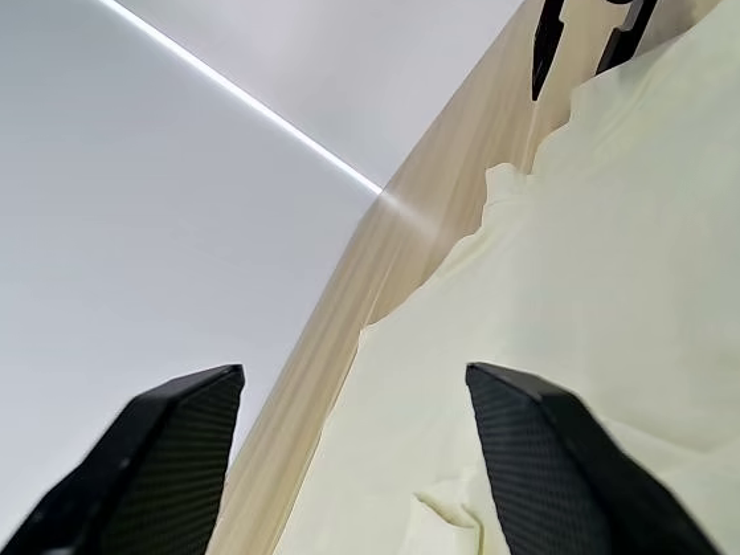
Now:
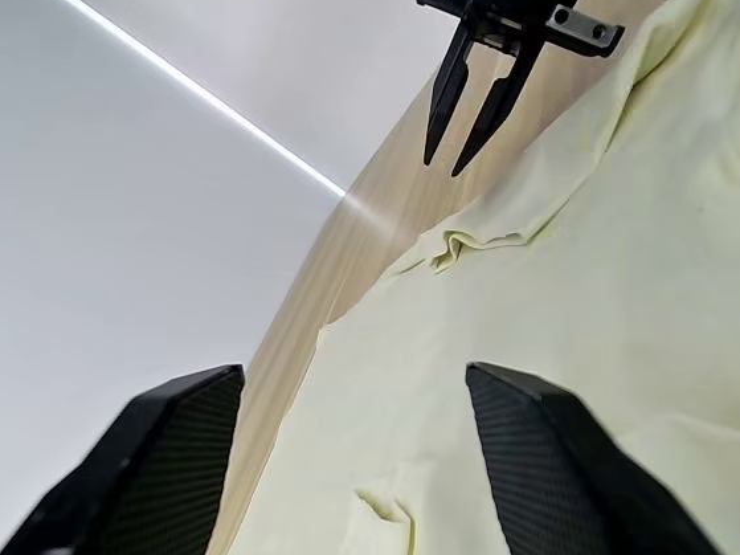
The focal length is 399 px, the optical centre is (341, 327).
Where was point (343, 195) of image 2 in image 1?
[380, 192]
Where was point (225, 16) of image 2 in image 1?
[263, 14]
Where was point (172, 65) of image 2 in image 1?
[210, 64]
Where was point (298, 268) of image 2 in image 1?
[331, 265]
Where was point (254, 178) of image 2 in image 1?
[289, 175]
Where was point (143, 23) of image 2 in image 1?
[183, 23]
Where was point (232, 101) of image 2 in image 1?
[268, 99]
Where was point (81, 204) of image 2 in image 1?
[125, 202]
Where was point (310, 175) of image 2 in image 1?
[344, 172]
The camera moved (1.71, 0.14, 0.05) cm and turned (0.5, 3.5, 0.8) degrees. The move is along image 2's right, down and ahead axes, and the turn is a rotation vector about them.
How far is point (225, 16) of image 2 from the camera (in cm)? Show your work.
Match in image 1: (263, 14)
Lens distortion: small
Without the rotation = (263, 14) rotated by (-0.5, -3.5, -0.8) degrees = (234, 16)
Shift in x = 234 − 225 = 9 px, too small to triangulate
Depth ≈ 79.1 cm
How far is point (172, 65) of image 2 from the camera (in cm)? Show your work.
Match in image 1: (210, 64)
Lens distortion: small
Without the rotation = (210, 64) rotated by (-0.5, -3.5, -0.8) degrees = (180, 65)
Shift in x = 180 − 172 = 8 px, too small to triangulate
Depth ≈ 88.1 cm
